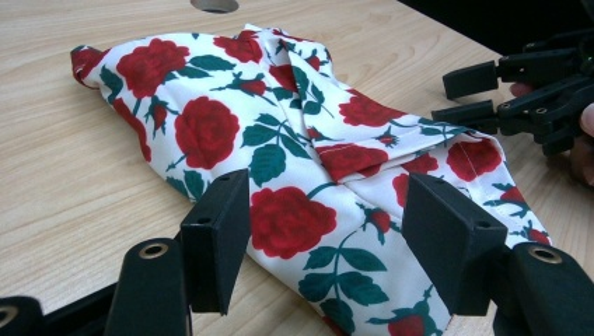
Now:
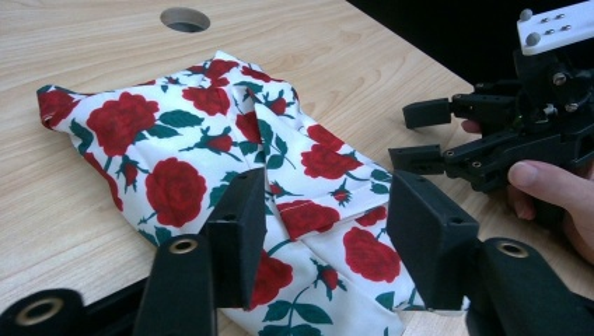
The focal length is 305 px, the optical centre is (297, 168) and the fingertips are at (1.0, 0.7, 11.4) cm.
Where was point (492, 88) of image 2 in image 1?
[546, 45]
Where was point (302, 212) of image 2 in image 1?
[344, 153]
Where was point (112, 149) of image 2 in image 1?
[141, 90]
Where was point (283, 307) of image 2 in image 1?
[327, 253]
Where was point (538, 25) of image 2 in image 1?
out of view
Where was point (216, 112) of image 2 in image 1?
[248, 60]
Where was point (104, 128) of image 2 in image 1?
[133, 70]
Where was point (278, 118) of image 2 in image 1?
[313, 69]
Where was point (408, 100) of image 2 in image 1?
[446, 73]
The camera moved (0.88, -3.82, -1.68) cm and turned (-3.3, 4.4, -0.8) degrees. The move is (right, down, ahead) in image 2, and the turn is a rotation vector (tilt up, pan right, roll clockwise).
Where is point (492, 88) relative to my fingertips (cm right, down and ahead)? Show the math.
In image 1: (546, 45)
Lens distortion: small
Without the rotation = (546, 45) rotated by (3.3, -4.4, 0.8) degrees = (516, 35)
Parallax in y = 35 - 88 = -53 px
Pixels from centre = 35 - 168 = -133 px
Depth = (focal length × move down - pixels from centre × move ahead) / parallax = (305 × (-3.82) - (-133) × (-1.68)) / (-53) = (-1165.1 - 223.44) / (-53) = -1388.54 / (-53) = 26.2 cm
Right of the camera ≈ 16.9 cm
Down from the camera ≈ -6.9 cm
From the fingertips = (right, down, depth) - fingertips = (16.9, -6.9, 26.2) - (1.0, 0.7, 11.4) = (15.9, -7.6, 14.8) cm
Would the fingertips close on that exact spot? no
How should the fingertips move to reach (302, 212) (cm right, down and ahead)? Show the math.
In image 1: (344, 153)
Lens distortion: small
Without the rotation = (344, 153) rotated by (3.3, -4.4, 0.8) degrees = (321, 136)
Parallax in y = 136 - 212 = -76 px
Pixels from centre = 136 - 168 = -32 px
Depth = (focal length × move down - pixels from centre × move ahead) / parallax = (305 × (-3.82) - (-32) × (-1.68)) / (-76) = (-1165.1 - 53.76) / (-76) = -1218.86 / (-76) = 16.0 cm
Right of the camera = (x - centre x) × depth / focal length = (302 - 297) × 16.0 / 305 = 0.3 cm
Down from the camera = (y - centre y) × depth / focal length = (212 - 168) × 16.0 / 305 = 2.3 cm
From the fingertips = (right, down, depth) - fingertips = (0.3, 2.3, 16.0) - (1.0, 0.7, 11.4) = (-0.7, 1.6, 4.6) cm
Would the fingertips close on that exact spot? no
